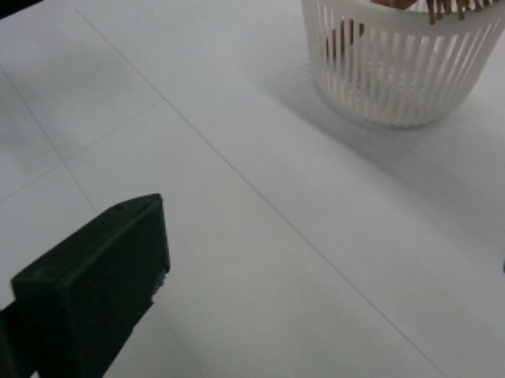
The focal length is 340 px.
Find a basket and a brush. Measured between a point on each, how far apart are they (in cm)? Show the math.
Basket: pixel (407, 66), depth ≈ 19.9 cm
Brush: pixel (349, 32), depth ≈ 19.9 cm
Difference across the image ≈ 4.0 cm
Depth difference = 19.9 − 19.9 = 0.0 cm
Straight-line distance = √(difference across the image² + depth difference²) = √(4.0² + 0.0²) = 4.0 cm
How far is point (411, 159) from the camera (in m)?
0.238
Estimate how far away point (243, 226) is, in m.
0.224
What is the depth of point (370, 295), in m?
0.193
